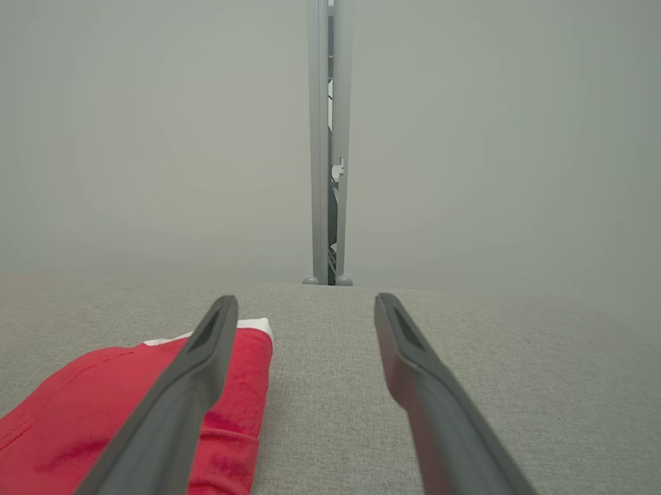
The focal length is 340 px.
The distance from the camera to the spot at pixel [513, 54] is fifty-five centimetres.
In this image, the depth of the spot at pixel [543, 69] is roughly fifty-six centimetres.
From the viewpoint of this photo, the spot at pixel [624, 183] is sixty-one centimetres away.
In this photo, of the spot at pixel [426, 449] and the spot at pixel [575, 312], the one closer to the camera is the spot at pixel [426, 449].
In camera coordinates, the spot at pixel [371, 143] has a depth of sixty-two centimetres.
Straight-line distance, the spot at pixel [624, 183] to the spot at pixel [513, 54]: thirty centimetres.
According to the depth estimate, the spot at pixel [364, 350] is thirty-five centimetres from the camera.
